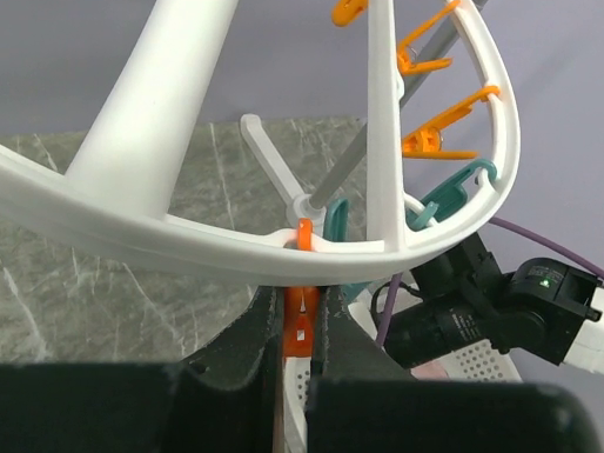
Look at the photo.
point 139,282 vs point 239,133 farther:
point 239,133
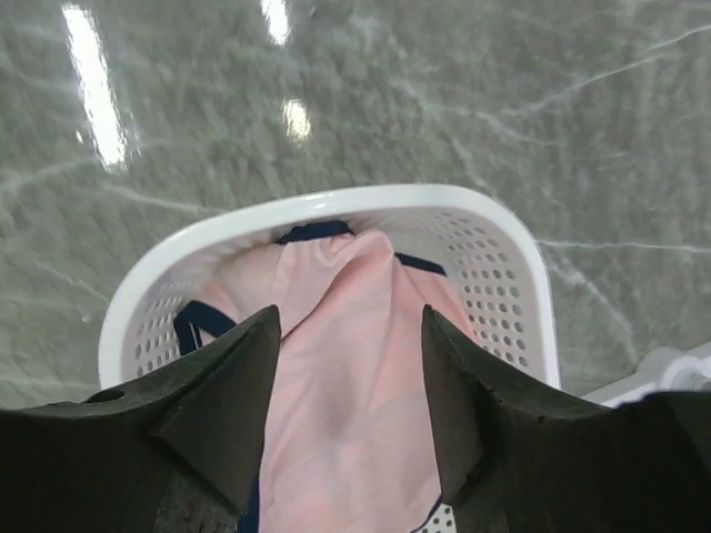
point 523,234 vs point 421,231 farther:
point 421,231
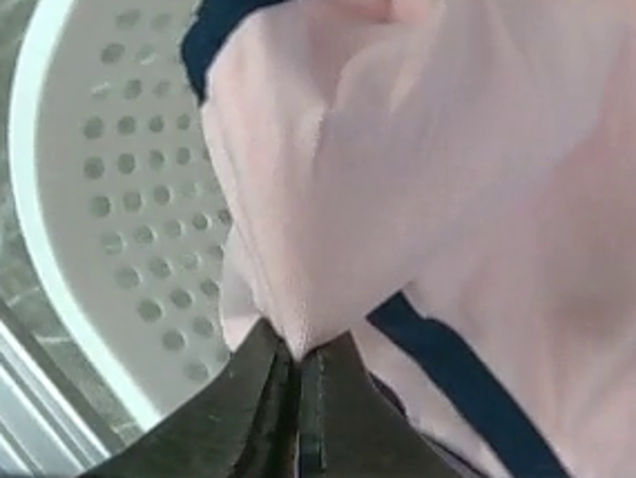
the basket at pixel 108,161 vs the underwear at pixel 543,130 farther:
the basket
